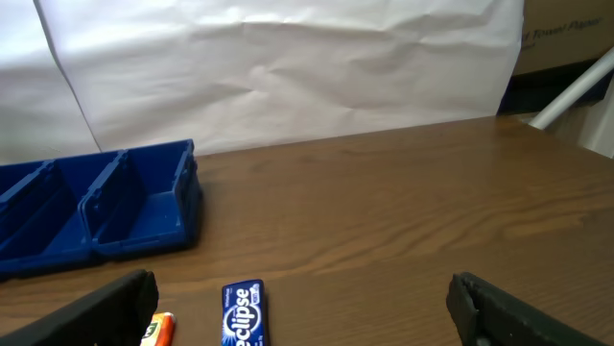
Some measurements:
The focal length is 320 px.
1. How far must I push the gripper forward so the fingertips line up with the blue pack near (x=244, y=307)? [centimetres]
The forward offset of the blue pack near (x=244, y=307) from the gripper's fingertips along the tool axis is 11.2 centimetres.
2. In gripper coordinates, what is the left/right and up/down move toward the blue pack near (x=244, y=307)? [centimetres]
Aligning the claw with the blue pack near (x=244, y=307) in the tool frame takes 5.5 centimetres left and 15.5 centimetres down.
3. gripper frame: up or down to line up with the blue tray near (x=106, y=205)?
In the gripper's frame, pointing straight at the blue tray near (x=106, y=205) requires the gripper to move down.
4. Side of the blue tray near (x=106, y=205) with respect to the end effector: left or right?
In the photo, the blue tray near (x=106, y=205) is found to the left of the gripper.
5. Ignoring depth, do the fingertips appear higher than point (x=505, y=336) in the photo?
Yes.
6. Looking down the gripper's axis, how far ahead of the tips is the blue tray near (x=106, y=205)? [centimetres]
To be level with the blue tray near (x=106, y=205), the gripper must still advance 23.0 centimetres.
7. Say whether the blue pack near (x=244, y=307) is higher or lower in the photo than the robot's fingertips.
In the photo, the blue pack near (x=244, y=307) appears lower than the robot's fingertips.
